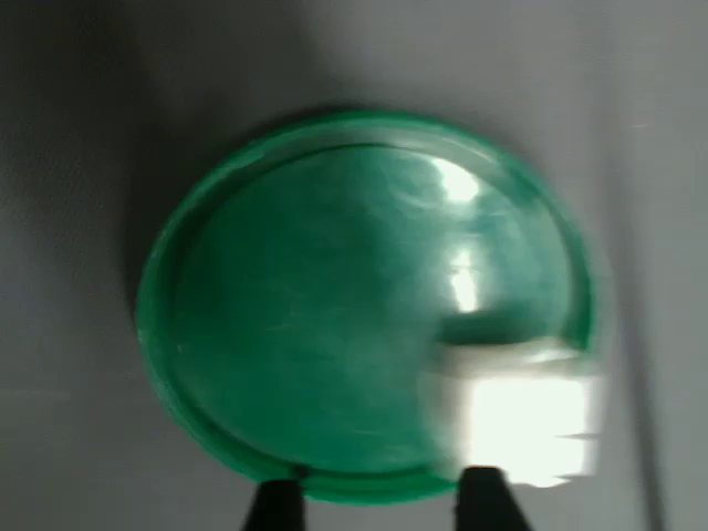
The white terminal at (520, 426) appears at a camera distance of 13.9 centimetres.
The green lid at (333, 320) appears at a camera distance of 13.1 centimetres.
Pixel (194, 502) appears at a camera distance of 15.6 centimetres.
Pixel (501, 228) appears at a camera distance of 12.5 centimetres.
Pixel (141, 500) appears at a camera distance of 15.5 centimetres.
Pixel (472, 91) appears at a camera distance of 11.7 centimetres.
